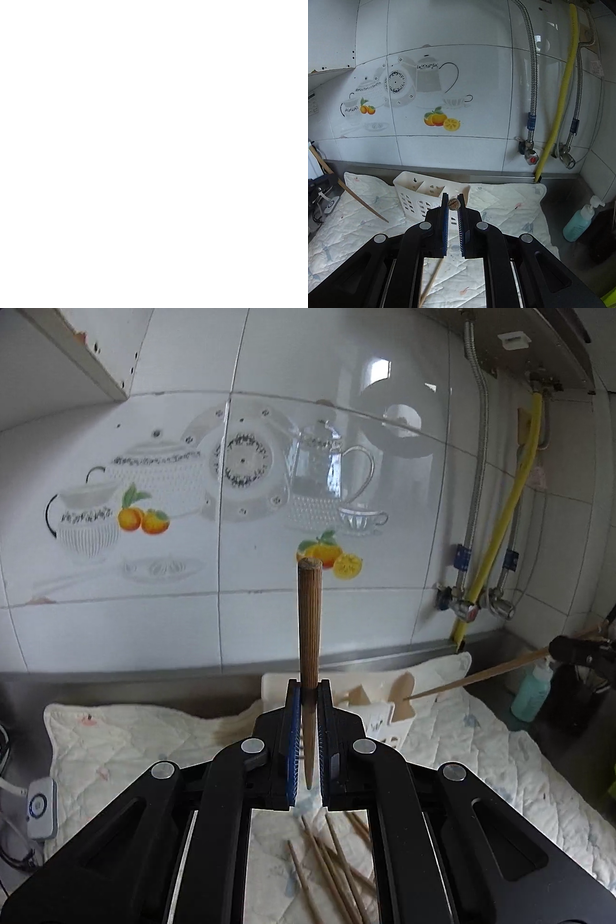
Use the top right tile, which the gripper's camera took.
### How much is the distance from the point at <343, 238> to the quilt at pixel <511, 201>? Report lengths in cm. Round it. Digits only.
57

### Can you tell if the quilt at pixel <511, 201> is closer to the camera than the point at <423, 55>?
no

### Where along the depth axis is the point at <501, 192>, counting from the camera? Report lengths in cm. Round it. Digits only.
43

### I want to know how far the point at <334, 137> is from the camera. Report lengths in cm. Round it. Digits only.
43

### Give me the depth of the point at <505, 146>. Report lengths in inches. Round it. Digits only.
16

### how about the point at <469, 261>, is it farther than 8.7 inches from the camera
yes

